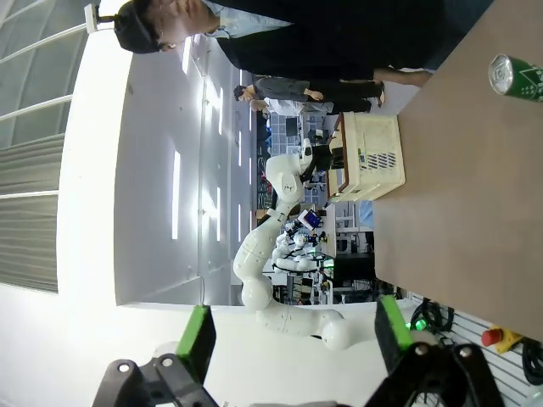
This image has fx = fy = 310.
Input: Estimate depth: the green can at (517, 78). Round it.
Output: Estimated at 27 cm.
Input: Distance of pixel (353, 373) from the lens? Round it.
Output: Around 196 cm.
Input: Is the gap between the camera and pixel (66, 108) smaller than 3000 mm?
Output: No.
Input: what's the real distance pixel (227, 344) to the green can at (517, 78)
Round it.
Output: 215 cm or so.
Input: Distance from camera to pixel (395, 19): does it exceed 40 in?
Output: No.
